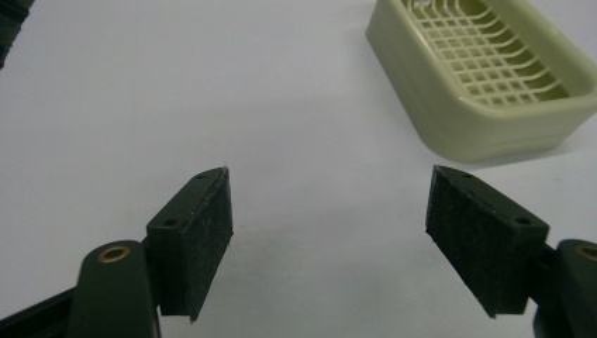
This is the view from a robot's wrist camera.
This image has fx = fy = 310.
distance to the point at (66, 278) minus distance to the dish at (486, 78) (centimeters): -5.0
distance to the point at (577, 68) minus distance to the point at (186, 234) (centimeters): 8.9
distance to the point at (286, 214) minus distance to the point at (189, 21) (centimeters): -7.1
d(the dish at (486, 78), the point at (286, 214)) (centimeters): 13.3
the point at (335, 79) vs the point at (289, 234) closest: point at (289, 234)
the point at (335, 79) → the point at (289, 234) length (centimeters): 10.1
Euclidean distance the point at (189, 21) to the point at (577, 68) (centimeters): 22.8
